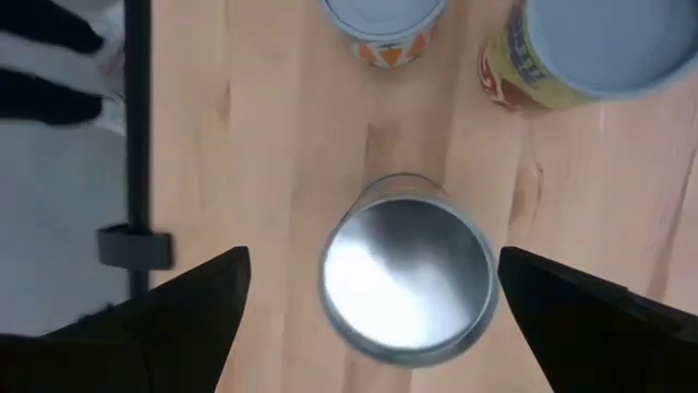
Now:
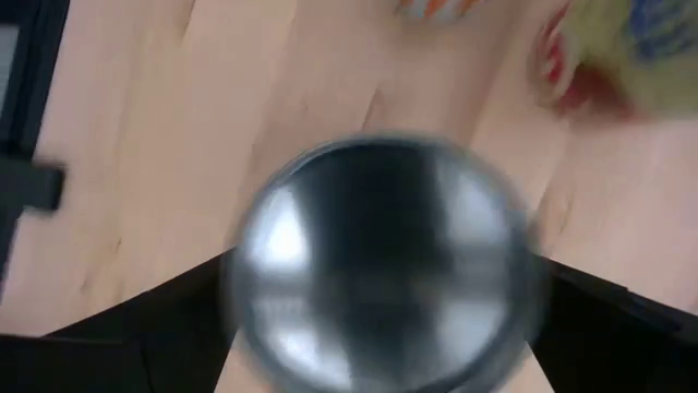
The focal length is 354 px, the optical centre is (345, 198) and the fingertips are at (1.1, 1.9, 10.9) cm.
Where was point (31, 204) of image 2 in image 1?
[153, 268]
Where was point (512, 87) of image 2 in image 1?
[471, 94]
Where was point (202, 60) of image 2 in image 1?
[243, 134]
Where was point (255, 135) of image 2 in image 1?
[292, 185]
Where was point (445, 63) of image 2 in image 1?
[413, 92]
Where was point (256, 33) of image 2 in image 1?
[275, 106]
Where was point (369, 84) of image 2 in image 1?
[361, 122]
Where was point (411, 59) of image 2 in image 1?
[388, 96]
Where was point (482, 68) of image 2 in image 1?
[443, 88]
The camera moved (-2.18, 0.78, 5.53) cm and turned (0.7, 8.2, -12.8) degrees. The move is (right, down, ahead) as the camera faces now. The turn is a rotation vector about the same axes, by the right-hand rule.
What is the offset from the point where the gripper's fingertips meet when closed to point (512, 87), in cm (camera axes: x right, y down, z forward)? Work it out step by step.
Same point in image 1: (471, 94)
Lens distortion: small
Without the rotation = (471, 94) rotated by (-0.7, -8.2, 12.8) degrees = (435, 127)
Disparity in x = 435 - 512 = -77 px
Pixels from centre = 435 - 345 = 90 px
Depth = (focal length * move right - pixels from centre * move ahead) / disparity = (354 * (-2.18) - 90 * 5.53) / (-77) = (-771.72 - 497.7) / (-77) = -1269.42 / (-77) = 16.5 cm
Right of the camera = (x - centre x) * depth / focal length = (512 - 345) * 16.5 / 354 = 7.8 cm
Down from the camera = (y - centre y) * depth / focal length = (87 - 198) * 16.5 / 354 = -5.2 cm
Offset = (right, down, depth) - fingertips = (7.8, -5.2, 16.5) - (1.1, 1.9, 10.9) = (6.7, -7.1, 5.6) cm
Between the fingers? no
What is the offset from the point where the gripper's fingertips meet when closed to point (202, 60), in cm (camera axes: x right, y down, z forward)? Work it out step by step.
Same point in image 1: (243, 134)
Lens distortion: small
Without the rotation = (243, 134) rotated by (-0.7, -8.2, 12.8) degrees = (204, 108)
Disparity in y = 108 - 60 = 48 px
Pixels from centre = 108 - 198 = -90 px
Depth = (focal length * move down - pixels from centre * move ahead) / disparity = (354 * 0.78 - (-90) * 5.53) / 48 = (276.12 - (-497.7)) / 48 = 773.82 / 48 = 16.1 cm
Right of the camera = (x - centre x) * depth / focal length = (202 - 345) * 16.1 / 354 = -6.5 cm
Down from the camera = (y - centre y) * depth / focal length = (60 - 198) * 16.1 / 354 = -6.3 cm
Offset = (right, down, depth) - fingertips = (-6.5, -6.3, 16.1) - (1.1, 1.9, 10.9) = (-7.6, -8.2, 5.2) cm
Between the fingers? no
